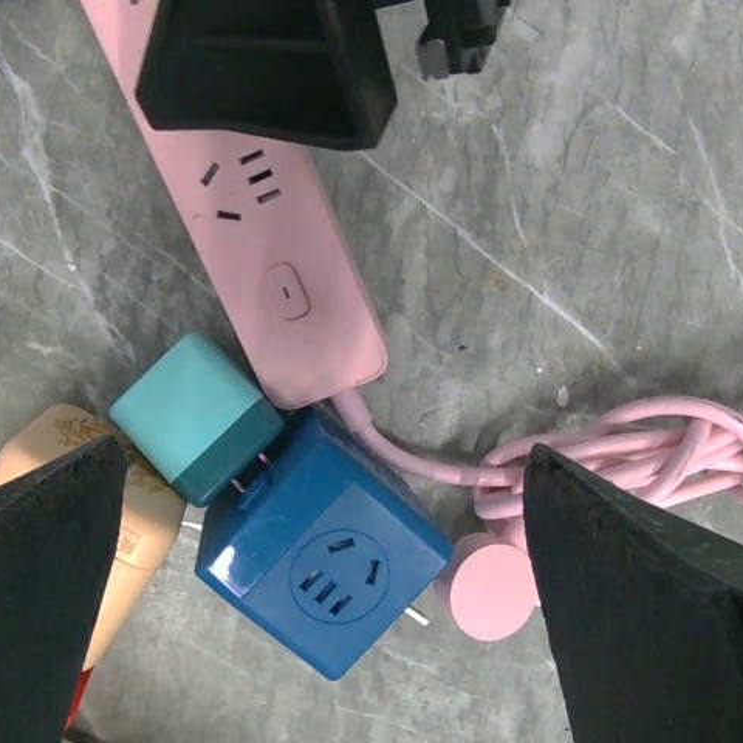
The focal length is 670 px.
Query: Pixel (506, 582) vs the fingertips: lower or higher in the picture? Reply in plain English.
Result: In the picture, pixel (506, 582) appears lower than the fingertips.
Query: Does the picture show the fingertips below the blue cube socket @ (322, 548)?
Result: no
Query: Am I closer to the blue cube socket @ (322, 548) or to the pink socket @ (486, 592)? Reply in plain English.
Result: the blue cube socket
